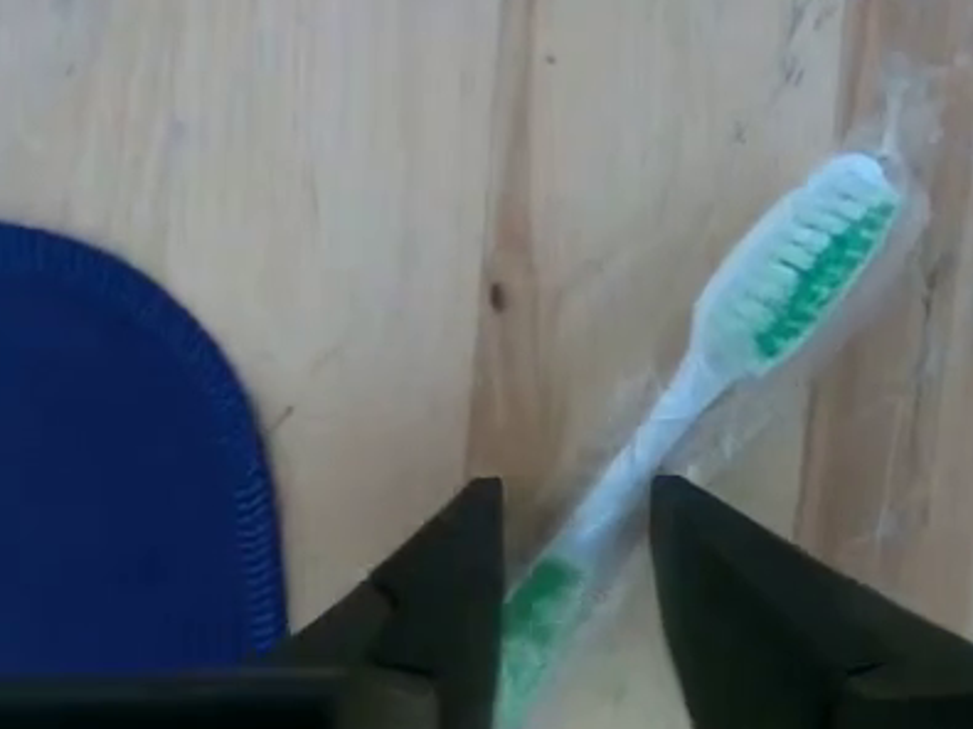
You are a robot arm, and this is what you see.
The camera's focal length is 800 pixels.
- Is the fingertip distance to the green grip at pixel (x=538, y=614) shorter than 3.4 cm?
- yes
